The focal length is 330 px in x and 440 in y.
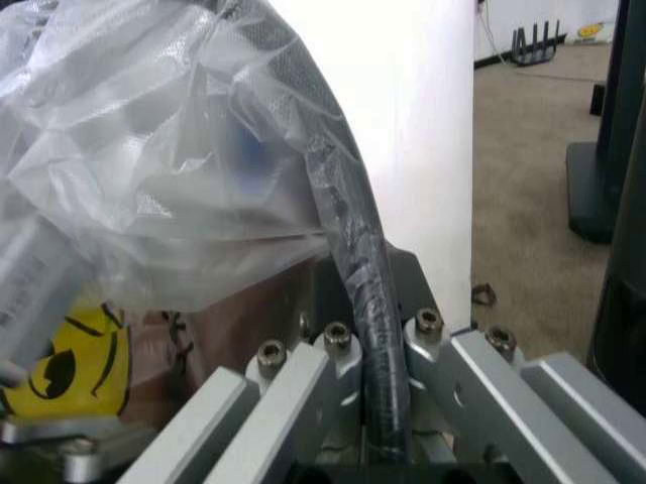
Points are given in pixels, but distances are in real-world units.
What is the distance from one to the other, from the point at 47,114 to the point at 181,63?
0.057 meters

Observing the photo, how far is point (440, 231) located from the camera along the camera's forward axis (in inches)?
20.93

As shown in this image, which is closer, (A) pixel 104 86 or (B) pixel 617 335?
(A) pixel 104 86

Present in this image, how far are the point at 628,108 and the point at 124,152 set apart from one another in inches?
40.84

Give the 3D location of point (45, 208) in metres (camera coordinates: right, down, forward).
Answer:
(-0.105, -0.011, 0.126)

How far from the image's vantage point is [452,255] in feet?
1.804

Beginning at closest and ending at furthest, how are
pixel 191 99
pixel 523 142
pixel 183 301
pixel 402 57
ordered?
pixel 191 99 → pixel 183 301 → pixel 402 57 → pixel 523 142

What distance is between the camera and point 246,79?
100mm

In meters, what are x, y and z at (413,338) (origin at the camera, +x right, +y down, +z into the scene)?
(0.025, 0.019, 0.089)

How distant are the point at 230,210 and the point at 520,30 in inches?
115.22

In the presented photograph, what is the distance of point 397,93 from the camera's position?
45.2 centimetres

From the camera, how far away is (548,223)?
0.890 metres

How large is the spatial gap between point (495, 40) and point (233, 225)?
9.322ft

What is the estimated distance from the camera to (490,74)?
226.3cm

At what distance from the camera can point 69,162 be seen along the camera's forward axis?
122mm

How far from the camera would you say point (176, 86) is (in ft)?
0.362

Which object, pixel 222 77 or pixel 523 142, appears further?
pixel 523 142

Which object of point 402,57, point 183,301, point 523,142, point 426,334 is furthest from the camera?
point 523,142

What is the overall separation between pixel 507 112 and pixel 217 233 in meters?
1.861

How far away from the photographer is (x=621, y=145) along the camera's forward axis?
773mm

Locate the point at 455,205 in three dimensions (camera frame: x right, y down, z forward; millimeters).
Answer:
(218, -49, 524)

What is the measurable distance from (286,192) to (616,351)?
58.1 cm

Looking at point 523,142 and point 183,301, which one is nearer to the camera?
point 183,301
